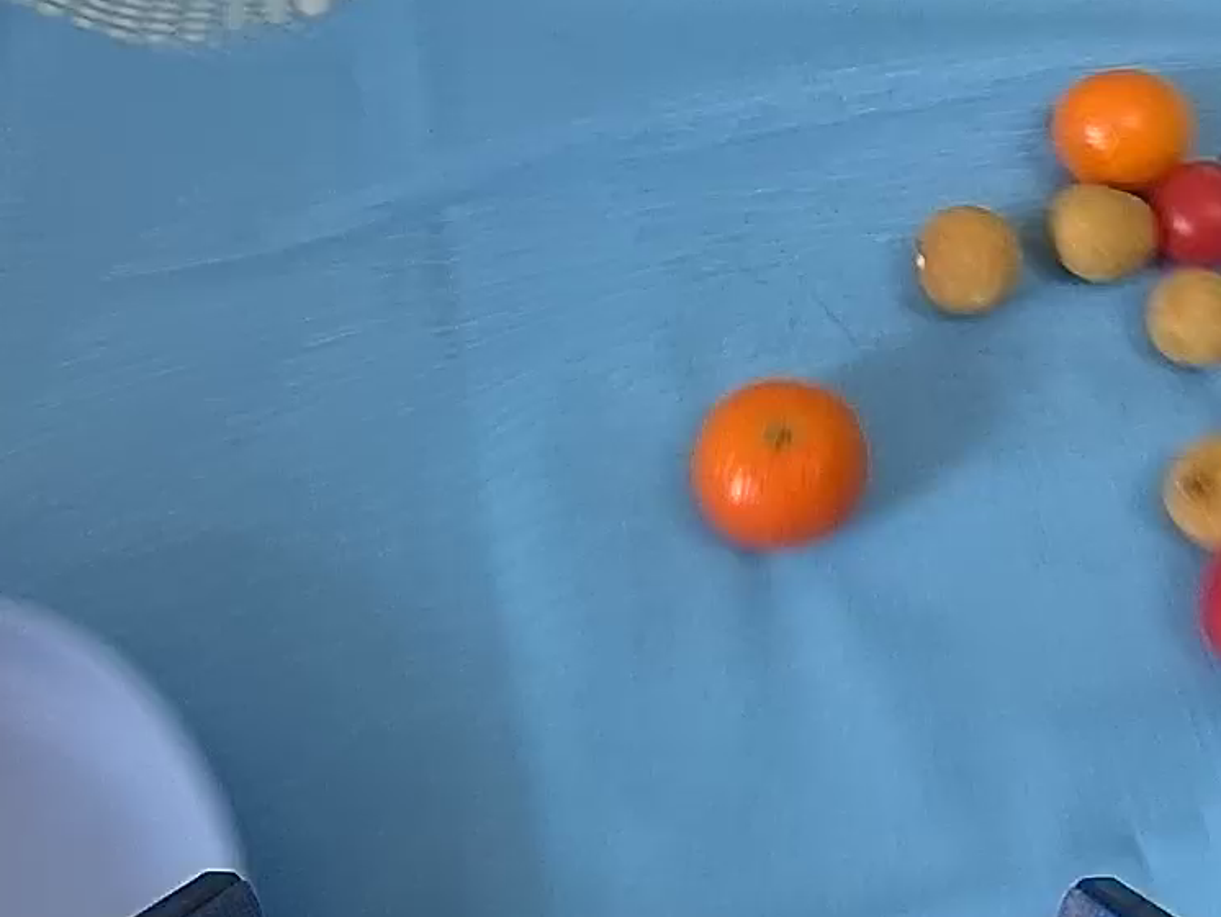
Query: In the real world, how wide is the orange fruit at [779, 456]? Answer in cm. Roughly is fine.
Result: 4 cm
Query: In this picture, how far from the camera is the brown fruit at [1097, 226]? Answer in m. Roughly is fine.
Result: 0.29 m
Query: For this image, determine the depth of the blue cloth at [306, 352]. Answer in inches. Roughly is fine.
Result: 12 in
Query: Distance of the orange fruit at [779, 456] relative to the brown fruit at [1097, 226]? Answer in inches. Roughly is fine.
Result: 4 in
